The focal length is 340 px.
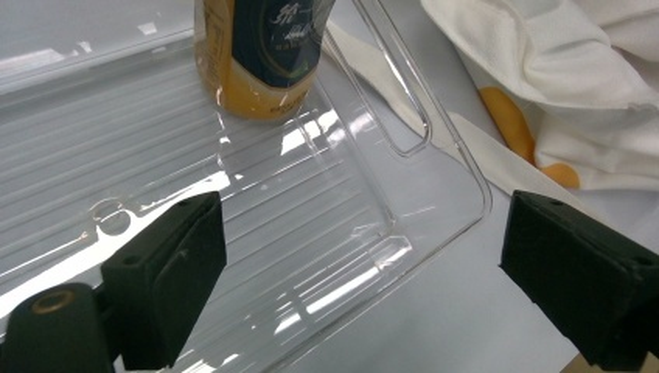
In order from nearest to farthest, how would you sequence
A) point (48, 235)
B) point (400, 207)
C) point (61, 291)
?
point (61, 291) < point (48, 235) < point (400, 207)

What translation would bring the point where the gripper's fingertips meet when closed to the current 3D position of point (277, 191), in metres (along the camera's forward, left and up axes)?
(0.073, 0.038, 0.004)

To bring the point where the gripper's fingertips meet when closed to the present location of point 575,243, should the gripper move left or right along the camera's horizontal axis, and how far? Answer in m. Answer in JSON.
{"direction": "right", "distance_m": 0.042}

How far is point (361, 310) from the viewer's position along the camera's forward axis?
18.8 cm

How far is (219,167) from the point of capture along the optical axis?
0.590ft

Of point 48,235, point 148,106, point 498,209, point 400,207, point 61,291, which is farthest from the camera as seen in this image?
point 498,209

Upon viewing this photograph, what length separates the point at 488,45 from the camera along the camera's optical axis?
6.85 inches

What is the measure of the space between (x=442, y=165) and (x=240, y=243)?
0.135 metres

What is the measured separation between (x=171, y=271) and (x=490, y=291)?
204mm

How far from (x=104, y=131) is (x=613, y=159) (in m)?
0.302

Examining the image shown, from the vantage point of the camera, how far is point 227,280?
0.561 feet

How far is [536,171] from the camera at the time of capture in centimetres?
22.6

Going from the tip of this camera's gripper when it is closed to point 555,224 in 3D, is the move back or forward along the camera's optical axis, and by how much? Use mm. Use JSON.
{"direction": "back", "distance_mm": 38}

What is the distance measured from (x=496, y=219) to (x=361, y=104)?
0.388 ft

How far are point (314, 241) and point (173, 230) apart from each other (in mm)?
119

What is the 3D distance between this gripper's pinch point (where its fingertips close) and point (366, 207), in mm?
87

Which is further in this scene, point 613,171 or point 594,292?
point 613,171

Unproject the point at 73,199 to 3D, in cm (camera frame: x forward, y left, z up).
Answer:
(15.8, 12.1, -0.6)

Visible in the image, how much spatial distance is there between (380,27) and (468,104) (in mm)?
81

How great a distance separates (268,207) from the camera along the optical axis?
183mm

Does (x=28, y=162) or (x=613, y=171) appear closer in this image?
(x=28, y=162)

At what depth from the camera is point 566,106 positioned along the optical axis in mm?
172

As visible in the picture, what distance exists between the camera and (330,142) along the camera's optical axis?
0.658 feet

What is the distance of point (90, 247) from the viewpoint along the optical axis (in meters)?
0.157

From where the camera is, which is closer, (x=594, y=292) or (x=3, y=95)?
(x=594, y=292)

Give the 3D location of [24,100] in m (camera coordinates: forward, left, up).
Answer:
(0.159, 0.145, 0.041)

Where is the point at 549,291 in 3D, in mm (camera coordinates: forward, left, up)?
(78, -51, -24)
